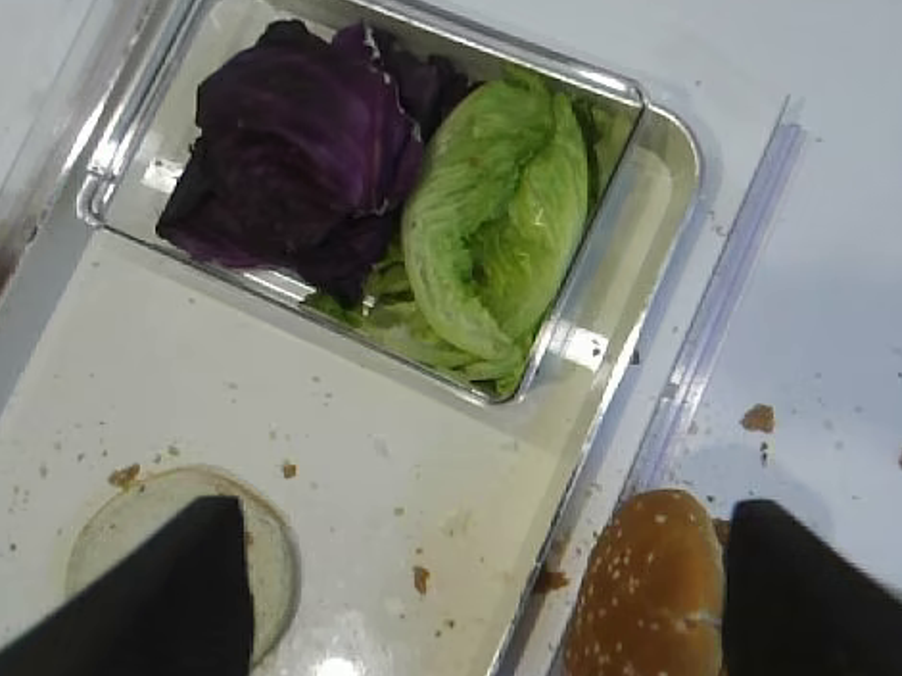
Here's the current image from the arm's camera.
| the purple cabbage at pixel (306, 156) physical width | 3.8 inches |
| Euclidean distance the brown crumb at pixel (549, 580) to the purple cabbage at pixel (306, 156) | 7.6 inches |
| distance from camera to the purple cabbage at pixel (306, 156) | 14.4 inches |
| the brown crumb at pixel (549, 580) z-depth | 14.8 inches |
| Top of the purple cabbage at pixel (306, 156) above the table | 2.1 inches |
